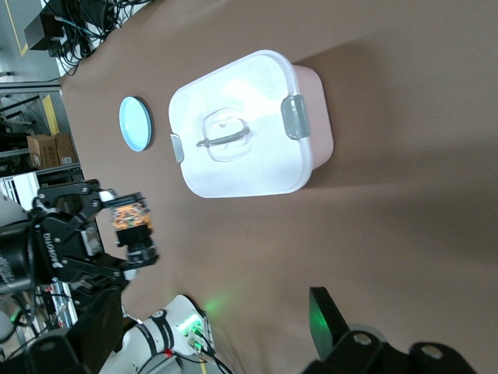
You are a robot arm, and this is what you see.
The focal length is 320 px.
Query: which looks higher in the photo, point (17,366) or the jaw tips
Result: In the photo, the jaw tips appear higher than point (17,366).
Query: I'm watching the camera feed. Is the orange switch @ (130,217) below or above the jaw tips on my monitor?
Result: The orange switch @ (130,217) appears above the jaw tips in the camera image.
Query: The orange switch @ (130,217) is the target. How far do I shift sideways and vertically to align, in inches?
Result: Correction is 3.8 inches to the left and 0.1 inches up.
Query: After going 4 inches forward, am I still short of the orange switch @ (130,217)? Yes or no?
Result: Yes.
